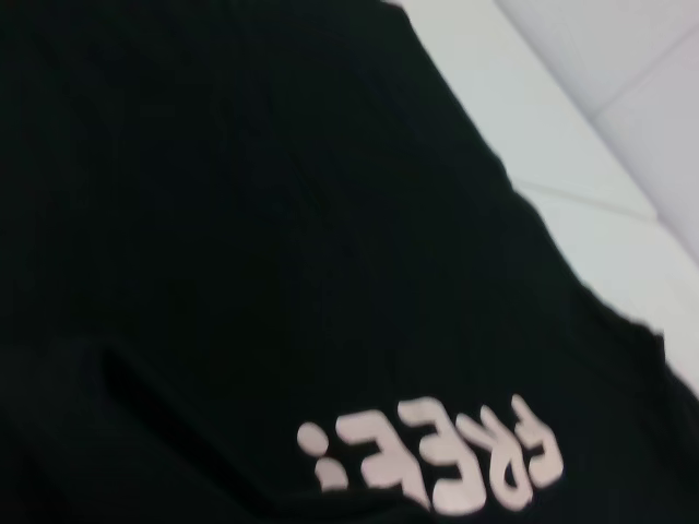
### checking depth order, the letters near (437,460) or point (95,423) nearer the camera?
point (95,423)

